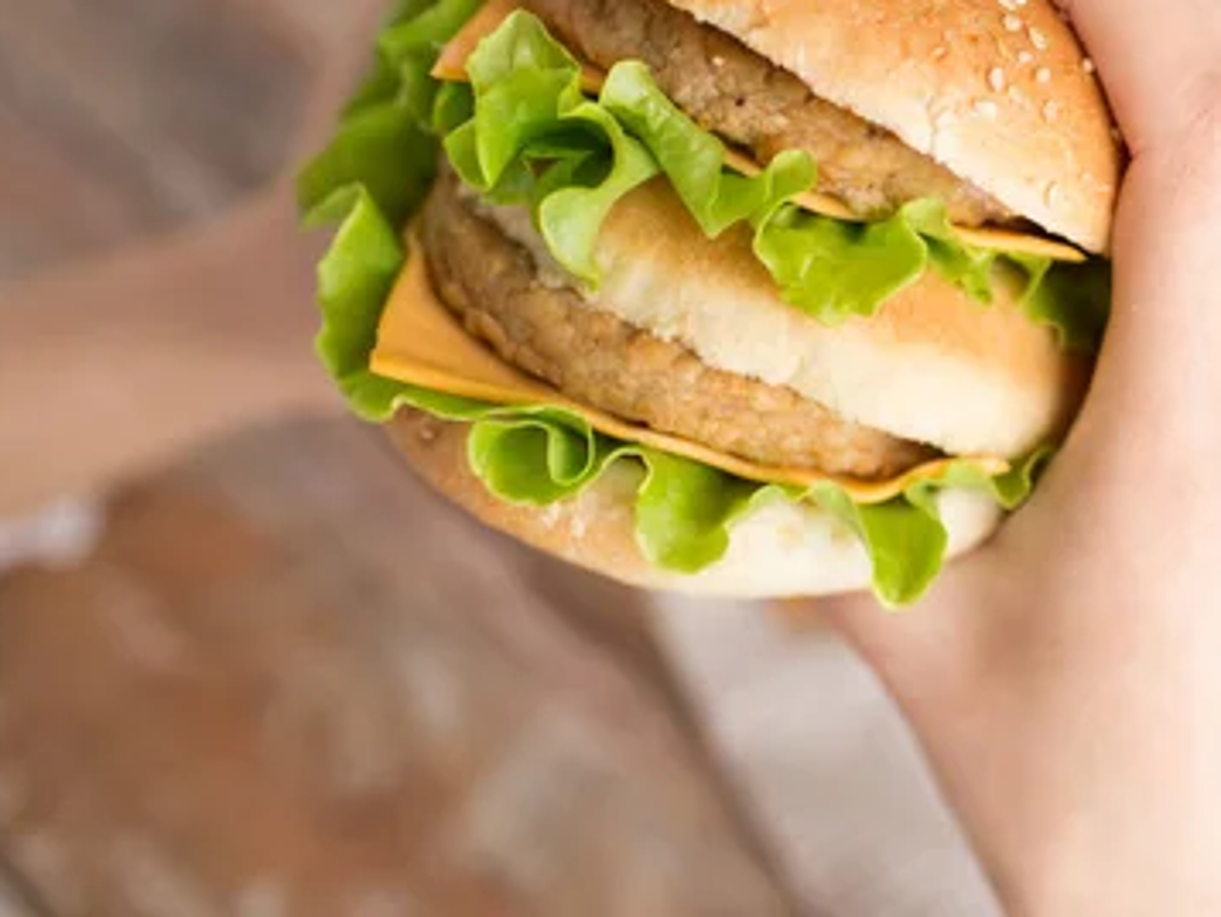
- how far away is the yellow cheese slice near (737,162) from the brown meat patty near (631,360)
Reply in plain English.
- The estimated distance from the yellow cheese slice near (737,162) to the brown meat patty near (631,360) is 3.4cm.
- Find out if the yellow cheese slice near (737,162) is farther than 30cm from the camera
Reply YES or NO.
- YES
- For this image, determine the depth of the bottom bun near (617,552). Reply in plain English.
- The bottom bun near (617,552) has a depth from the camera of 42.2cm.
- Can you tell how far the hamburger is from the camera? Reply in plain English.
- From the look of it, the hamburger is 40.5cm from the camera.
- Is the brown meat patty near (631,360) out past 100cm from the camera? Reply YES or NO.
- NO
